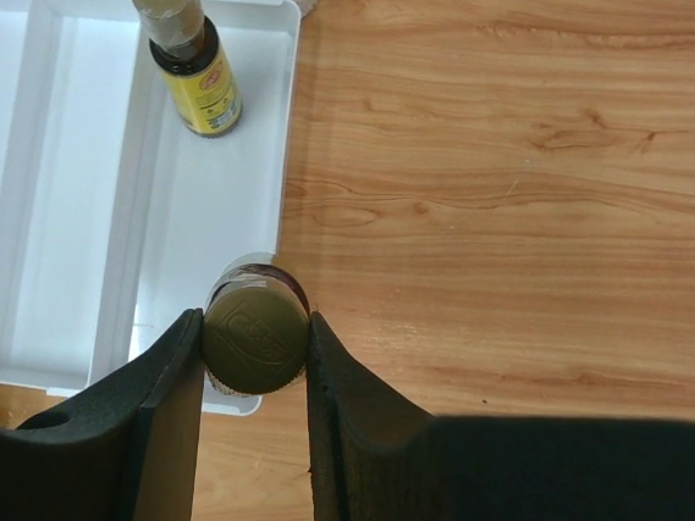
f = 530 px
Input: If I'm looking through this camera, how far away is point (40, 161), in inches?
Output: Looks like 14 inches.
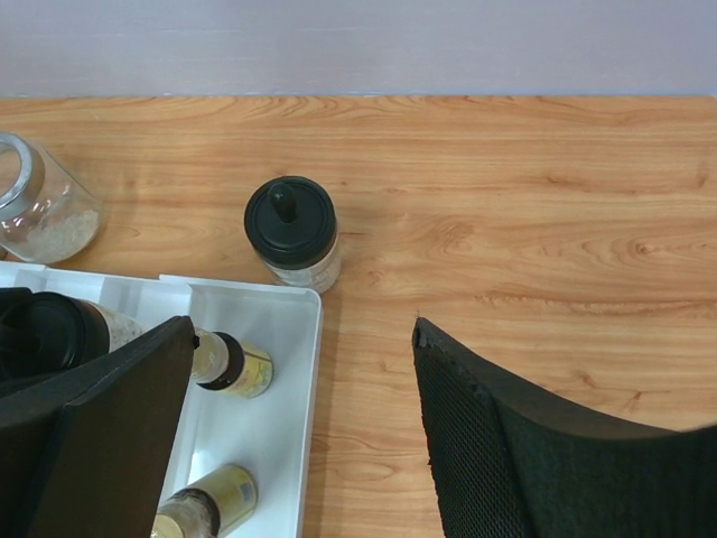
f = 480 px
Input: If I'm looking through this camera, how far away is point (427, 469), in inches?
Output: Looks like 15 inches.
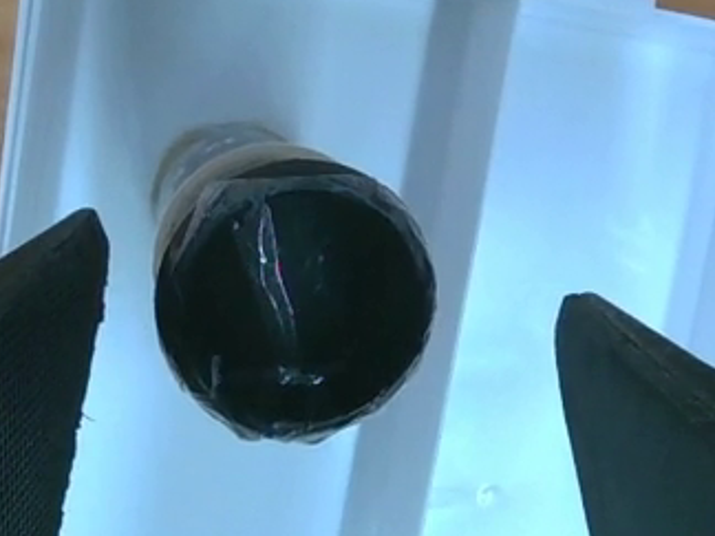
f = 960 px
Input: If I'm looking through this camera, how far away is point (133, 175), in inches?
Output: Looks like 9 inches.
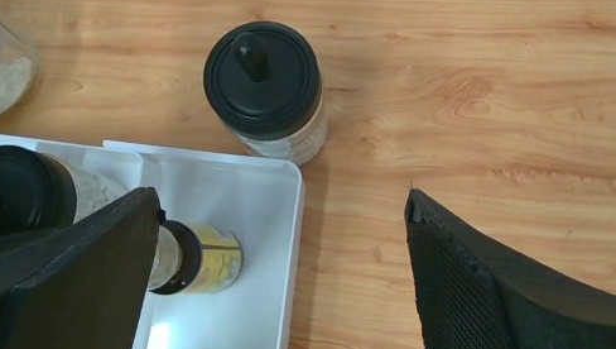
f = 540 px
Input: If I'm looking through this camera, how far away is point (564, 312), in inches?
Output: Looks like 3 inches.
